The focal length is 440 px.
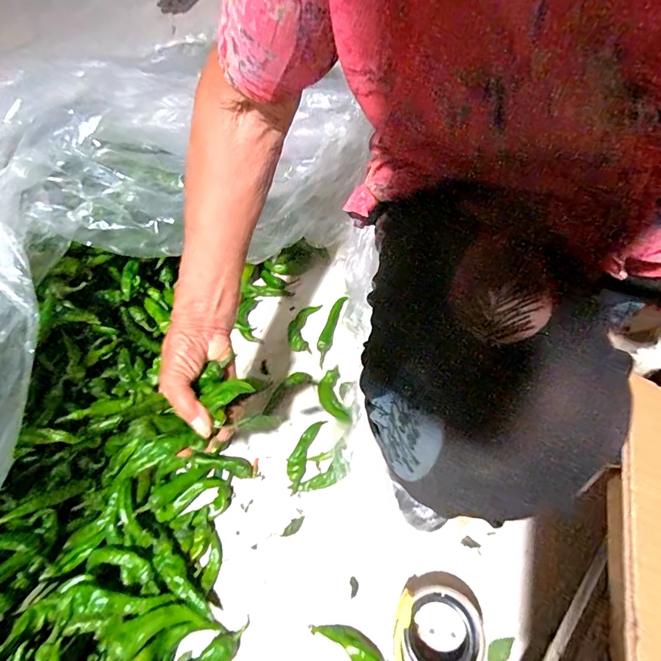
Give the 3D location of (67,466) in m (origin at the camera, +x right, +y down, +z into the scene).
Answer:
(-0.347, 0.179, 0.575)

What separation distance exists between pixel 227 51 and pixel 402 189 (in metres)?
0.170

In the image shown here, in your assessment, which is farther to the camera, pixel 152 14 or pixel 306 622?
pixel 152 14

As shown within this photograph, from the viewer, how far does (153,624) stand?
491 mm

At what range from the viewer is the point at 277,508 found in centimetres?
57.4

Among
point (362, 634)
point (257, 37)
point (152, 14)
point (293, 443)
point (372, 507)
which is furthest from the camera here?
point (152, 14)

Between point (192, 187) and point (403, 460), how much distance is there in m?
0.328

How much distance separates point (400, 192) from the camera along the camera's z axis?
0.327 m

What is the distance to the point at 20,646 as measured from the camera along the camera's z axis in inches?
17.89

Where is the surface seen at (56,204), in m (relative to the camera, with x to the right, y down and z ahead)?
(-0.337, -0.155, 0.536)

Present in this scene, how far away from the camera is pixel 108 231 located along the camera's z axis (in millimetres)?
553

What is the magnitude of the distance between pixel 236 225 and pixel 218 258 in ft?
0.118

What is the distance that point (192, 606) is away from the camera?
51.1cm

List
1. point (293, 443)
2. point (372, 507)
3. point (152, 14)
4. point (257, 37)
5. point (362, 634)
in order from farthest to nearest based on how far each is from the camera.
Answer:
1. point (152, 14)
2. point (293, 443)
3. point (372, 507)
4. point (362, 634)
5. point (257, 37)

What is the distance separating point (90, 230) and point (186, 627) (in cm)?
49.0

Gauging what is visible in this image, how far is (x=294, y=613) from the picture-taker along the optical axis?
0.514 meters

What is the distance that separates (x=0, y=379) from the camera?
44.3 centimetres

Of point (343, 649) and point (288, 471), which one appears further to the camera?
point (288, 471)

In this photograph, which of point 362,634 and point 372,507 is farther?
point 372,507

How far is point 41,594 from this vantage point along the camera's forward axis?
493mm

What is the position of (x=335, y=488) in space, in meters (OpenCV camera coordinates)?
(0.007, 0.207, 0.571)

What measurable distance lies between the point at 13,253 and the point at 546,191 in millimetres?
547

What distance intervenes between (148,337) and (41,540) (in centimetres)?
28.9
